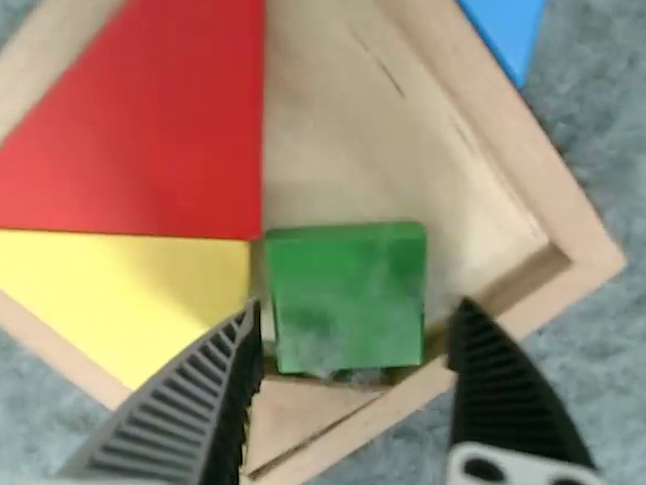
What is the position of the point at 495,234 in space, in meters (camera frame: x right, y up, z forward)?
(0.042, 0.002, 0.123)

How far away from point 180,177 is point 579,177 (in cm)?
9.2

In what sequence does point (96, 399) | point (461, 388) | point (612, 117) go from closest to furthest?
point (461, 388) → point (612, 117) → point (96, 399)

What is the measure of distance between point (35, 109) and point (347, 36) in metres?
0.066

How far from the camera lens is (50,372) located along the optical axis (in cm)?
13.5

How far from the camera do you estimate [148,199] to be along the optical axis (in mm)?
110

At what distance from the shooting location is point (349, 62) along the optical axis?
10.9 cm

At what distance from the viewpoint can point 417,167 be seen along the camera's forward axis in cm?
11.6

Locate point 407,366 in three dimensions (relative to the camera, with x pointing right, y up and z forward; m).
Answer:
(0.022, -0.032, 0.130)

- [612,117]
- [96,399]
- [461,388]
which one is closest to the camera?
[461,388]

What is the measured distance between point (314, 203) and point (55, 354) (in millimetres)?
74

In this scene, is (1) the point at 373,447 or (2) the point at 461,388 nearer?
(2) the point at 461,388

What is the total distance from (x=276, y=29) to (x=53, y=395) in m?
0.112

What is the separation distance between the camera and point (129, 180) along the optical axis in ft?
0.357

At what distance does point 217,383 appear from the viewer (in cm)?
9.9

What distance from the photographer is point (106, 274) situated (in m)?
0.116

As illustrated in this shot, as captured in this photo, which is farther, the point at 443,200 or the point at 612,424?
the point at 612,424

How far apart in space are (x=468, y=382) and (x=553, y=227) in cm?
4.5

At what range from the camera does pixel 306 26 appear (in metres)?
0.106

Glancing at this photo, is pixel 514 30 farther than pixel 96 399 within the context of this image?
No

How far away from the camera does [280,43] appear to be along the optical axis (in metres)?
0.107

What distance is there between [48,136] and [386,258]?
7.7cm

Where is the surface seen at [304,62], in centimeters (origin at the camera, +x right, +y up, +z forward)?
(-0.4, 3.8, 10.8)
